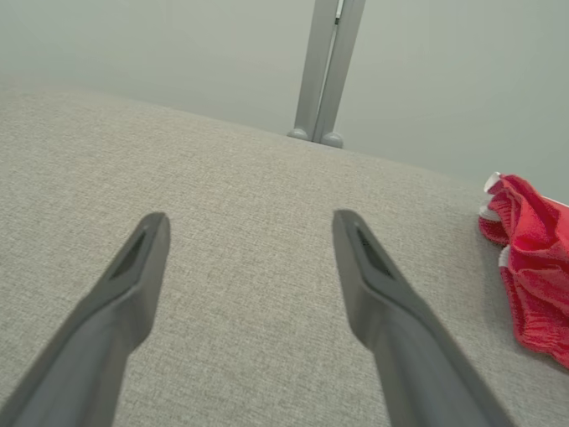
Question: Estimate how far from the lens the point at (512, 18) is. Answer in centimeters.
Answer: 58.3 centimeters.

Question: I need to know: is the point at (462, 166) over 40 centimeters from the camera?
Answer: Yes.

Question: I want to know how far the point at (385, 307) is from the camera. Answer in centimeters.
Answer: 8.2 centimeters.

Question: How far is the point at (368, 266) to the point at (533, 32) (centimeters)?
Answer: 64.6 centimeters.

